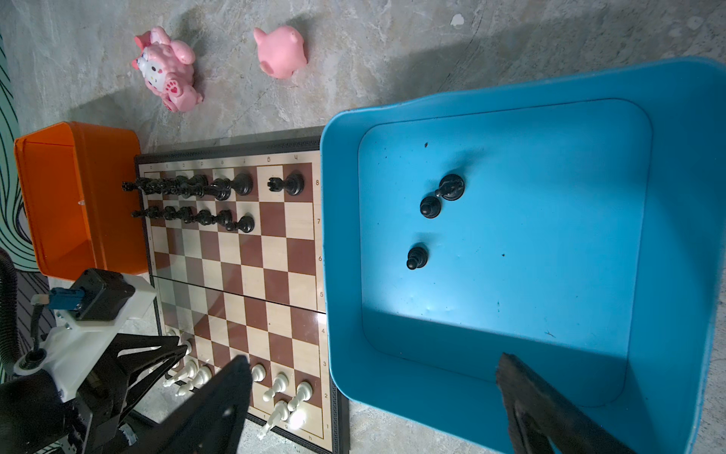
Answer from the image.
> Is the board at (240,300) rightward of where the gripper currently is? (Y/N)
N.
> Is the orange tray at (79,175) left or right of the robot hand?
Left.
> How long is a straight line from the fingertips to the blue tray at (571,271)? No need to be exact.
15 centimeters.
